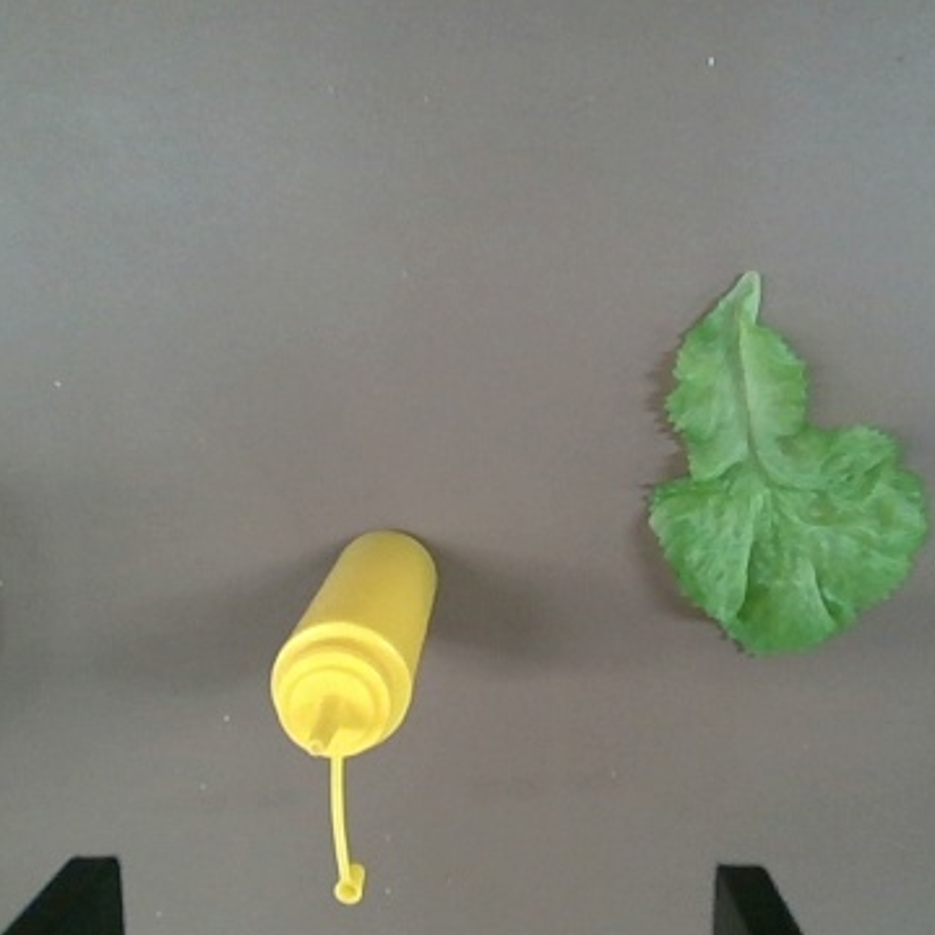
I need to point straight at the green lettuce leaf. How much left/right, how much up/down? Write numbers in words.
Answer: right by one hundred forty-eight millimetres, up by twenty-two millimetres
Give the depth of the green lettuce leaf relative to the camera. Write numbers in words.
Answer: four hundred fifty-seven millimetres
